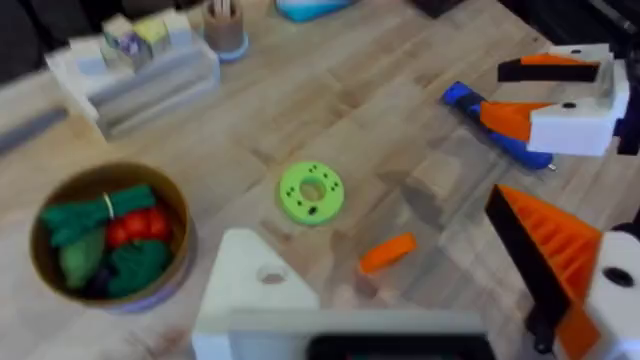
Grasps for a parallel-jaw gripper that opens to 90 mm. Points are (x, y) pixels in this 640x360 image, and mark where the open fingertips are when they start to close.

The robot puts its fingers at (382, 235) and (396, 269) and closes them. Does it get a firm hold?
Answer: Yes

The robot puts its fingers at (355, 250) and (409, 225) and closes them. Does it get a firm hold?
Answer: No

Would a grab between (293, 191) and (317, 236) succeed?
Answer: No

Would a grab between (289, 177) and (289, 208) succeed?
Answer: No

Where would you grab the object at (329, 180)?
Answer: [[312, 196], [345, 210]]

